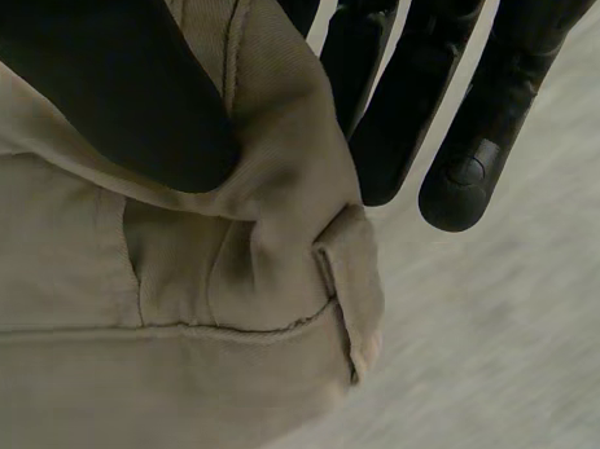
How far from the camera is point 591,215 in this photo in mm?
585

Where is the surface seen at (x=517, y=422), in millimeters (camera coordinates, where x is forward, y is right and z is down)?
(575, 245, 223)

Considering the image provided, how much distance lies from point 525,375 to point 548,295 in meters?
0.095

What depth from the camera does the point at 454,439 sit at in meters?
0.597

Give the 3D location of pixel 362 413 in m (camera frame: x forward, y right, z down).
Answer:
(0.643, 0.078, 0.237)

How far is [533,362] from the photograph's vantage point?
58.0 cm

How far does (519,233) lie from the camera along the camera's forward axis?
61.2 centimetres

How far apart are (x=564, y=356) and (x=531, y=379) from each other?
0.044 metres

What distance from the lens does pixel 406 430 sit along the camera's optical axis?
619mm

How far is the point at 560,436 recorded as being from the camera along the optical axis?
557 mm

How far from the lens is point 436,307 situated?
2.080 feet

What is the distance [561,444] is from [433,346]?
16.7 centimetres

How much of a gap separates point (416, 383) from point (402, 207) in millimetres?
221

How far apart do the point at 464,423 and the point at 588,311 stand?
0.624 ft

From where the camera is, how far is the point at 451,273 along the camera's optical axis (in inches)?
24.95

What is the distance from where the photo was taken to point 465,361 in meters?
0.608

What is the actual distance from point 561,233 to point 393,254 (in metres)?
0.200

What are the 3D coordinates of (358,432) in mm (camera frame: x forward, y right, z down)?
(640, 73, 260)
